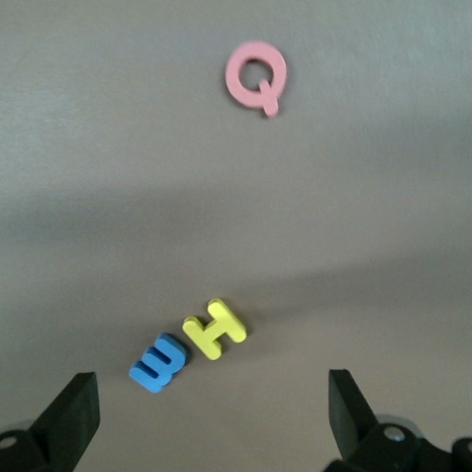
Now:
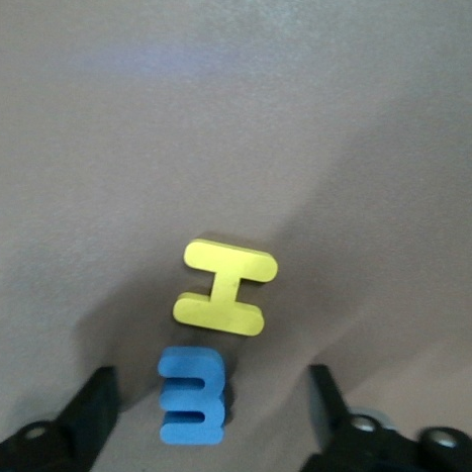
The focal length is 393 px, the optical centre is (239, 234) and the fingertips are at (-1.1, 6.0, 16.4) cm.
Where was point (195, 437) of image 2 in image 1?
[145, 383]
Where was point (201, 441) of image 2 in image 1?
[147, 386]
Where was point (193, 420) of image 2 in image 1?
[151, 375]
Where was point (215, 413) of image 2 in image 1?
[164, 379]
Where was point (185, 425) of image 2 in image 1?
[146, 374]
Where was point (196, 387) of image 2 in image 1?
[164, 361]
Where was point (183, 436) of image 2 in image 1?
[140, 378]
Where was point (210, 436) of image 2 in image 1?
[153, 387]
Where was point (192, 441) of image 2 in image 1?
[142, 383]
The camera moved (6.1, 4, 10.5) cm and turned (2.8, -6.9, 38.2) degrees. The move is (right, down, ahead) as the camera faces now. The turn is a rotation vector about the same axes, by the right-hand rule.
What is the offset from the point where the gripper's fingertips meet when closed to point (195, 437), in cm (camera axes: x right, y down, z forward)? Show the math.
Match in image 1: (145, 383)
Lens distortion: small
Corrected for the turn = (145, 383) rotated by (-2.8, 6.9, -38.2) degrees = (308, 415)
Shift in x = 308 - 195 = 113 px
Pixels from centre = 308 - 239 = 69 px
Depth = (focal length × move right - pixels from centre × move ahead) / shift = (393 × 6.1 - 69 × 10.5) / 113 = (2397.3 - 724.5) / 113 = 1672.8 / 113 = 14.8 cm
Right of the camera = (x - centre x) × depth / focal length = (195 - 239) × 14.8 / 393 = -1.7 cm
Down from the camera = (y - centre y) × depth / focal length = (437 - 234) × 14.8 / 393 = 7.6 cm
From the fingertips = (right, down, depth) - fingertips = (-1.7, 7.6, 14.8) - (-1.1, 6.0, 16.4) = (-0.6, 1.6, -1.6) cm
Between the fingers? maybe
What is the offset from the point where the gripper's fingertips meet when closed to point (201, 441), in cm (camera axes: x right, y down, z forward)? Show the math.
Match in image 1: (147, 386)
Lens distortion: small
Corrected for the turn = (147, 386) rotated by (-2.8, 6.9, -38.2) degrees = (312, 416)
Shift in x = 312 - 201 = 111 px
Pixels from centre = 312 - 239 = 73 px
Depth = (focal length × move right - pixels from centre × move ahead) / shift = (393 × 6.1 - 73 × 10.5) / 111 = (2397.3 - 766.5) / 111 = 1630.8 / 111 = 14.7 cm
Right of the camera = (x - centre x) × depth / focal length = (201 - 239) × 14.7 / 393 = -1.4 cm
Down from the camera = (y - centre y) × depth / focal length = (441 - 234) × 14.7 / 393 = 7.7 cm
From the fingertips = (right, down, depth) - fingertips = (-1.4, 7.7, 14.7) - (-1.1, 6.0, 16.4) = (-0.3, 1.7, -1.7) cm
Between the fingers? maybe
